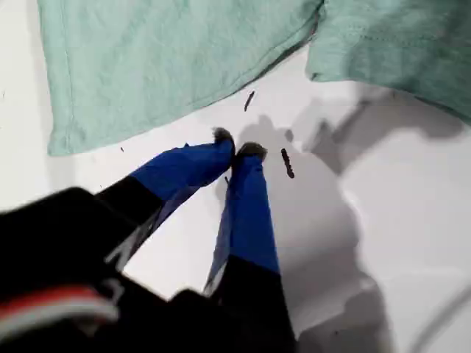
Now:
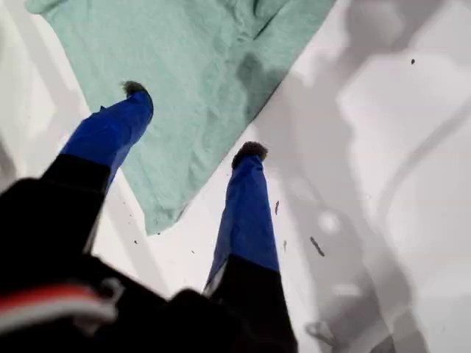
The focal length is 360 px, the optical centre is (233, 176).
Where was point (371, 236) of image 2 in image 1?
[372, 164]
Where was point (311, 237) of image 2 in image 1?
[286, 153]
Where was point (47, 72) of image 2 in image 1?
out of view
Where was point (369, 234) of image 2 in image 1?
[371, 161]
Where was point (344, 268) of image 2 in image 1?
[318, 206]
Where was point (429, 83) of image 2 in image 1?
out of view
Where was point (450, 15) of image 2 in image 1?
out of view
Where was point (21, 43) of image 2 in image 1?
out of view
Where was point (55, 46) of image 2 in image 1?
out of view
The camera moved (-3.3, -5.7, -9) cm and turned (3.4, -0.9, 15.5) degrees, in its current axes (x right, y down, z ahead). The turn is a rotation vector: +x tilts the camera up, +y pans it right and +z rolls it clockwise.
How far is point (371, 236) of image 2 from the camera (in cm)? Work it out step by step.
Same point in image 1: (372, 164)
Lens distortion: small
Without the rotation = (372, 164) rotated by (-3.4, 0.9, -15.5) degrees = (373, 148)
Shift in y = 148 - 236 = -88 px
Pixels from centre = 148 - 176 = -28 px
Depth = (focal length * move down - pixels from centre * move ahead) / shift = (360 * (-5.7) - (-28) * (-9)) / (-88) = (-2052 - 252) / (-88) = -2304 / (-88) = 26.2 cm
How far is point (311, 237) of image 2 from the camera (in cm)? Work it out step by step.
Same point in image 1: (286, 153)
Lens distortion: small
Without the rotation = (286, 153) rotated by (-3.4, 0.9, -15.5) degrees = (286, 160)
Shift in y = 160 - 237 = -77 px
Pixels from centre = 160 - 176 = -16 px
Depth = (focal length * move down - pixels from centre * move ahead) / shift = (360 * (-5.7) - (-16) * (-9)) / (-77) = (-2052 - 144) / (-77) = -2196 / (-77) = 28.5 cm
